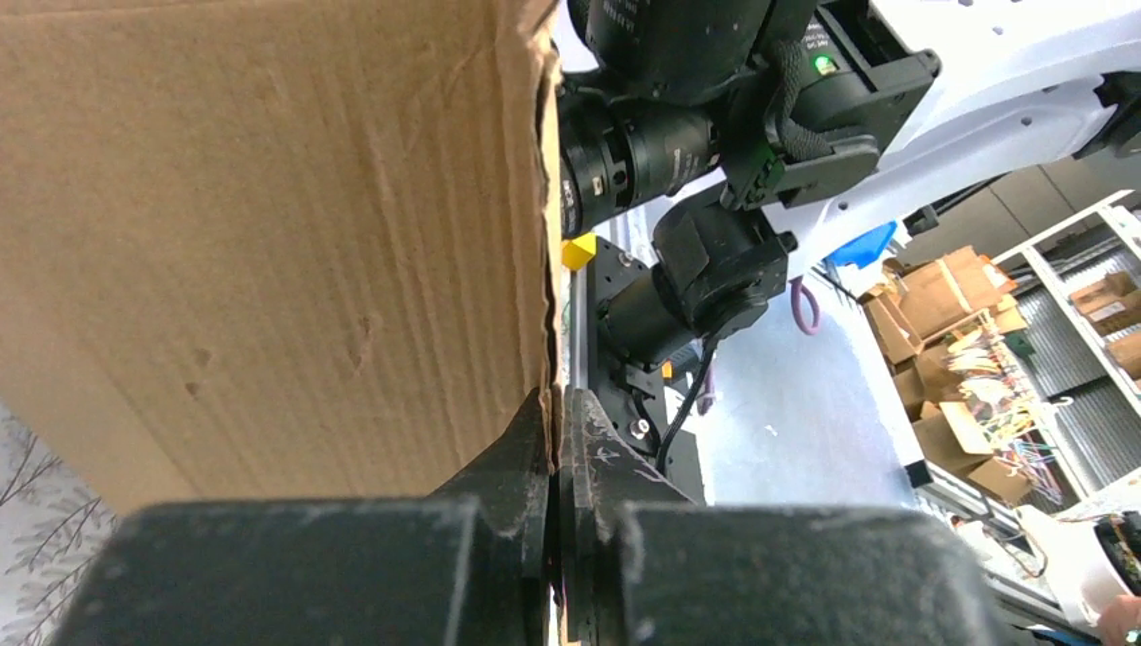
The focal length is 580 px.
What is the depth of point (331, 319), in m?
0.131
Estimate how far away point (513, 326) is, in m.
0.126
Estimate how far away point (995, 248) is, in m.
3.299
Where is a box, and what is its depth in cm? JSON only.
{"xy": [953, 285], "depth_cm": 300.6}
